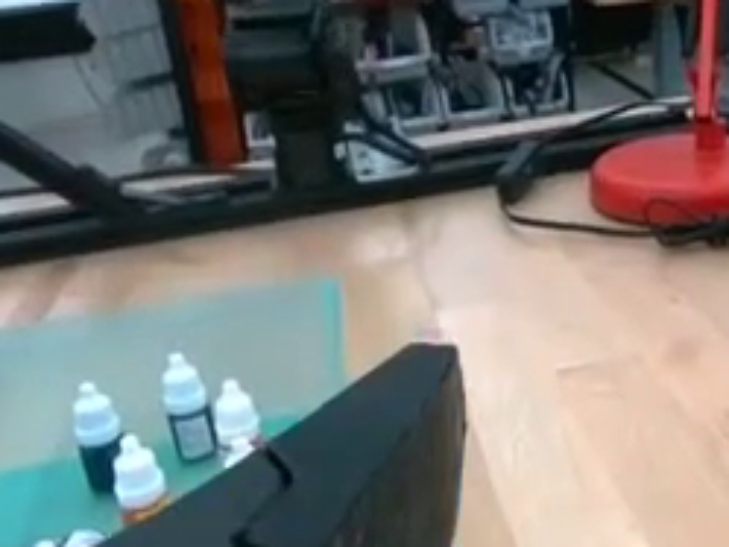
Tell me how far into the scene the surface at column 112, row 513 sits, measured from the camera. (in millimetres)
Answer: I'd estimate 430 mm.
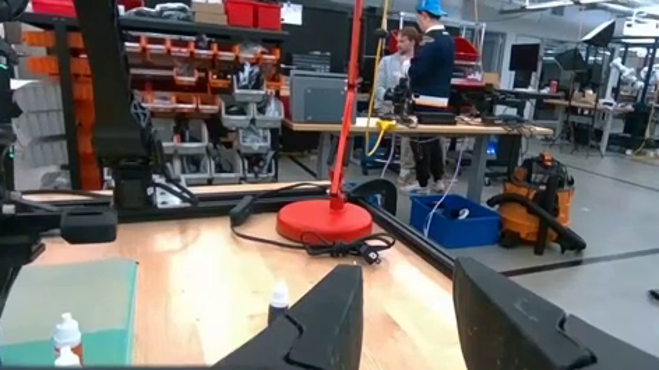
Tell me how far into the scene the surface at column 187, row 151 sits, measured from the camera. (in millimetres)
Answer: I'd estimate 2235 mm.
